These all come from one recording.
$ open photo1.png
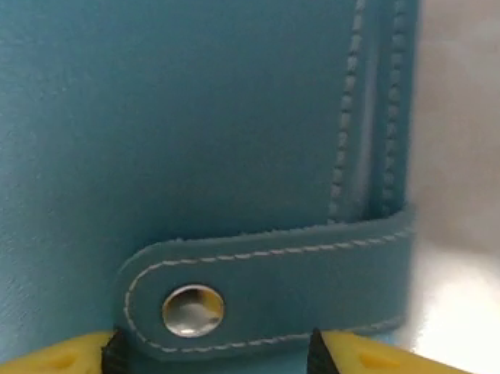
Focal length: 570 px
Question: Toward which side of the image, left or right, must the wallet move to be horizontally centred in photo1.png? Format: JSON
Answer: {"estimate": "right"}

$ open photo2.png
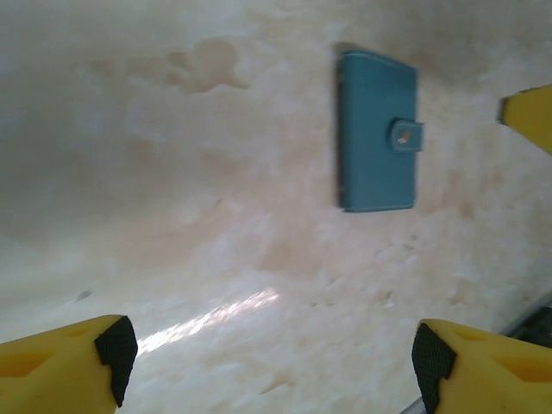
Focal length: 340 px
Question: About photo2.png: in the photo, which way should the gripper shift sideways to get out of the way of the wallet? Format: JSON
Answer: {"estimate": "left"}

